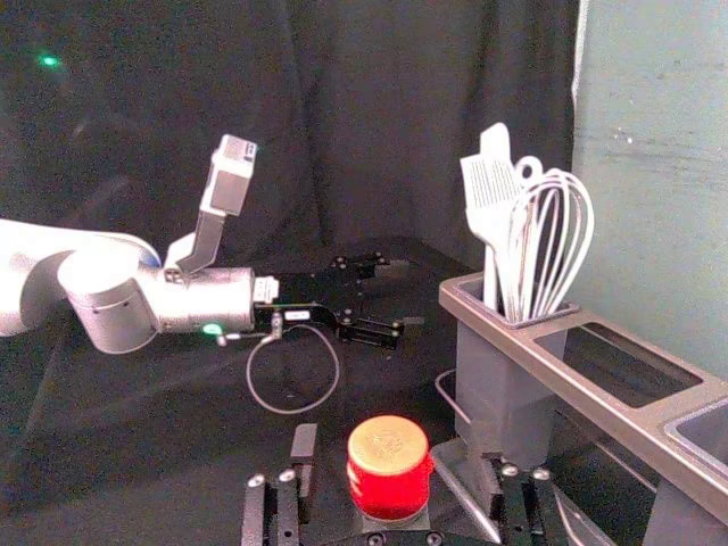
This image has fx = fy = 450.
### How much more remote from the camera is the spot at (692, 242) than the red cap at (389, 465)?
~54 cm

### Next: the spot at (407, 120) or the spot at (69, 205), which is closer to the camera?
the spot at (69, 205)

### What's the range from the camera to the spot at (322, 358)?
~51 cm

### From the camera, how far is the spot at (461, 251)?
~95 cm

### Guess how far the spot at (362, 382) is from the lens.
~47 cm

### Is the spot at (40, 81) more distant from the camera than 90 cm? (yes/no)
no

